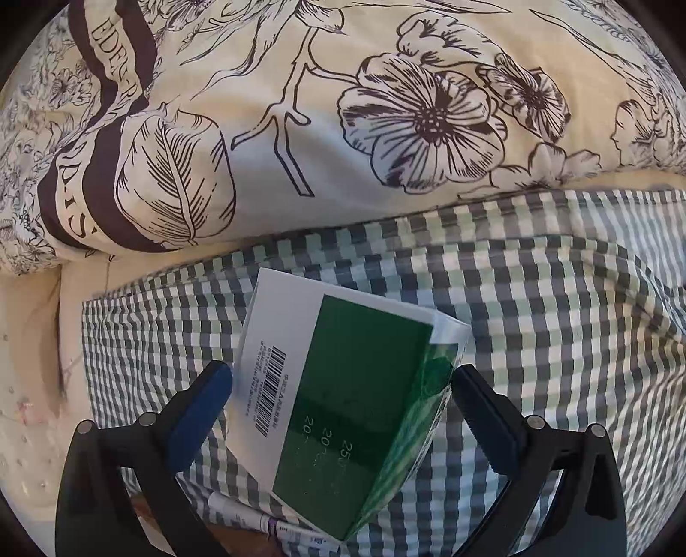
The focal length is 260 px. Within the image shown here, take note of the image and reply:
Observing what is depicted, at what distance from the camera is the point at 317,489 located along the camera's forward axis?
0.251 ft

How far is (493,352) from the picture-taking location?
12.7 cm

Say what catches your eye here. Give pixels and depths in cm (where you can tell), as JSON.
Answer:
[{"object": "box", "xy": [343, 407], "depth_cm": 7.7}, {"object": "floral quilt", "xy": [386, 129], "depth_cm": 9.5}, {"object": "tube", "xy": [266, 521]}]

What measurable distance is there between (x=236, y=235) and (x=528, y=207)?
0.565ft

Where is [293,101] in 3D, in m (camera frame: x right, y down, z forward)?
(-0.022, -0.082, 0.094)

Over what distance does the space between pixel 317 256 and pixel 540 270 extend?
0.134 meters

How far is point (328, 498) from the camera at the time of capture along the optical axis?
2.87 inches

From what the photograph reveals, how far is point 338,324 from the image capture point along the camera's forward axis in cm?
8.4

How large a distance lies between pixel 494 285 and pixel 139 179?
21.3cm

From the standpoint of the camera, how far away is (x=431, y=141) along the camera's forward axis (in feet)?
0.313

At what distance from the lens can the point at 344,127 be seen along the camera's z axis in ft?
0.314

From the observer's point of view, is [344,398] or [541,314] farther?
[541,314]

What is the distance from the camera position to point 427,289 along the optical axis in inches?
5.56

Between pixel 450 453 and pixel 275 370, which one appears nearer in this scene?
pixel 275 370

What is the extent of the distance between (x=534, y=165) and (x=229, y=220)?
16.1cm

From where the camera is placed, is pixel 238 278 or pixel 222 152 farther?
pixel 238 278

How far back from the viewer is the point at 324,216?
0.129 meters

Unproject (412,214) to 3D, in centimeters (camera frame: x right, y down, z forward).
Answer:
(4.0, -4.2, 14.3)
